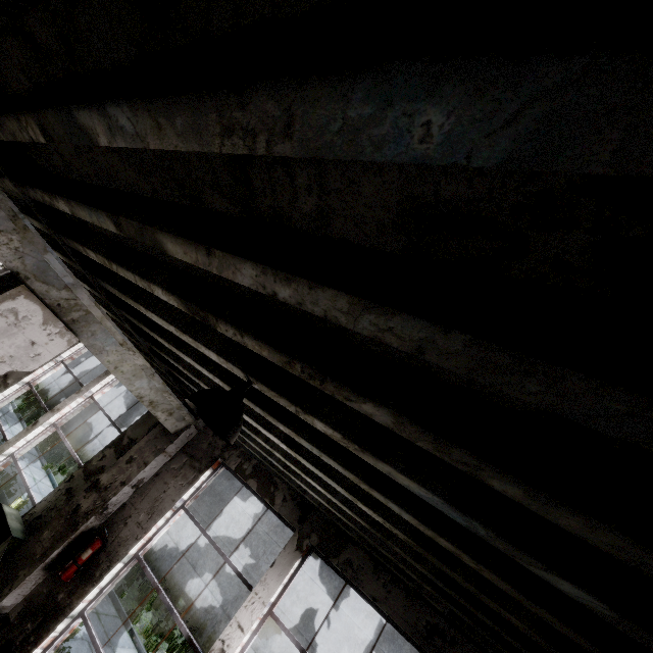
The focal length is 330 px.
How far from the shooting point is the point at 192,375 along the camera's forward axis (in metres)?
3.84

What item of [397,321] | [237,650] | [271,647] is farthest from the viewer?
[271,647]

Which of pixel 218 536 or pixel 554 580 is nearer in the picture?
pixel 554 580

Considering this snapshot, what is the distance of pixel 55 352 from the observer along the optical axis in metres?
3.68

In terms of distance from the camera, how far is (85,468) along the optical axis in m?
5.58

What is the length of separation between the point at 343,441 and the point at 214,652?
12.0 ft

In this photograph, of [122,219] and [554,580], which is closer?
[554,580]

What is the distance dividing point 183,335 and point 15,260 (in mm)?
2083

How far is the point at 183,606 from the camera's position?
12195 mm

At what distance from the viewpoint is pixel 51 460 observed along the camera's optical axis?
13992mm

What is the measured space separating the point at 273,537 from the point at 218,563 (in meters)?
2.32

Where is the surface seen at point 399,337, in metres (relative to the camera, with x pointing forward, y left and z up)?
(0.93, -0.21, -0.03)

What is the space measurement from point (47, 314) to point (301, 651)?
4572 mm

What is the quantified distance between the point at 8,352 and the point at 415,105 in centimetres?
449

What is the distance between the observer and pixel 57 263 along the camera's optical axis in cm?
340

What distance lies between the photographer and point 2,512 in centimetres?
493

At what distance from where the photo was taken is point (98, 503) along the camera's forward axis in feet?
15.8

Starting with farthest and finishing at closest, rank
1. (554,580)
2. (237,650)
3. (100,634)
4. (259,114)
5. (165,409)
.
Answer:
(100,634) → (165,409) → (237,650) → (554,580) → (259,114)

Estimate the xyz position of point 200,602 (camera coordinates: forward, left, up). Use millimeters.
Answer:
(12195, 4707, -10309)

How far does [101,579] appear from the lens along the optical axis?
431cm

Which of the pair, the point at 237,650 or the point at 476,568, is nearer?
the point at 476,568

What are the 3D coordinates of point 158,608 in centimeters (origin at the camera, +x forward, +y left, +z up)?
(1117, 574, -965)

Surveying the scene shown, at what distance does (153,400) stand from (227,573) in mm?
11591
